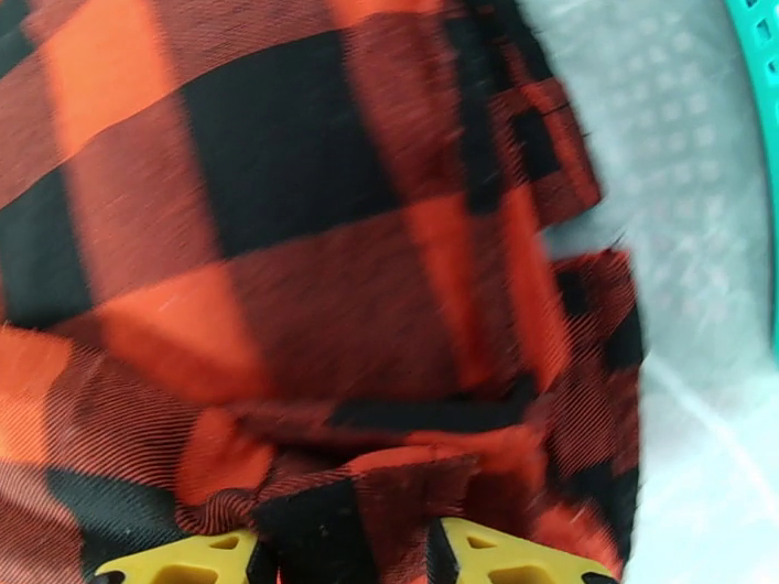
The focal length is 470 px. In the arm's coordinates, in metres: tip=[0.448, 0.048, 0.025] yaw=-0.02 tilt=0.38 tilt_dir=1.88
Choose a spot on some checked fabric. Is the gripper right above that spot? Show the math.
Checked fabric: at (229, 277)
Spot straight below the gripper: (361, 537)
Error right in the image ≈ -0.026 m
Error up in the image ≈ 0.054 m
Image right, in the arm's axes = (cos(yaw), sin(yaw)) = (cos(-0.02), sin(-0.02)) = (1.000, -0.020)
Image up, in the arm's axes = (-sin(yaw), cos(yaw)) = (0.020, 1.000)
Move = error right × image right + error up × image up = -0.026 × (1.000, -0.020) + 0.054 × (0.020, 1.000) = (-0.025, 0.055) m
Goal = tip + move = (0.448, 0.048) + (-0.025, 0.055) = (0.423, 0.103) m
Distance to move = √((-0.025)² + 0.055²) = 0.060 m
Lined up (within 0.02 m)? 0.060 ≥ 0.02, so no
